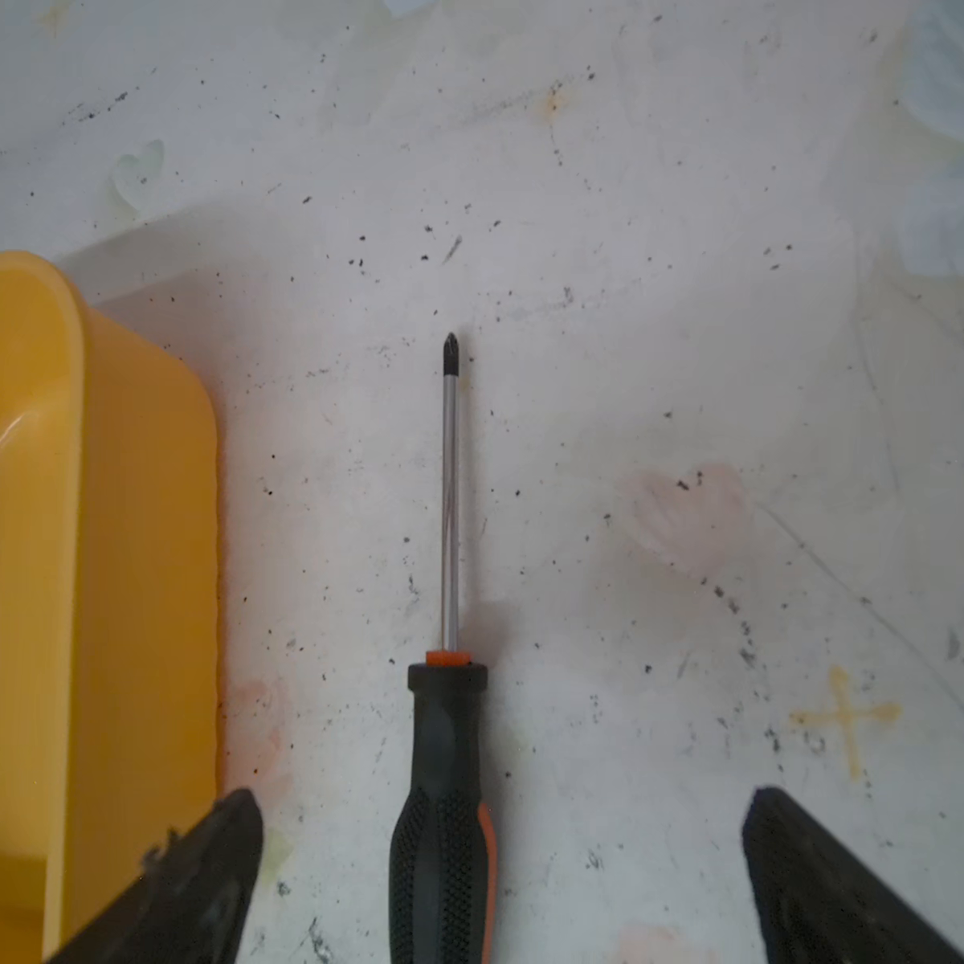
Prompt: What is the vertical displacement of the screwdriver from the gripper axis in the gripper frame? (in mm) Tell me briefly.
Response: About 56 mm down.

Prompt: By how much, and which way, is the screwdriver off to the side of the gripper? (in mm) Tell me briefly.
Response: 19 mm to the left, approximately.

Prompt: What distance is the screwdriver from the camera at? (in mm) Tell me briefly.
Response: I'd say 147 mm.

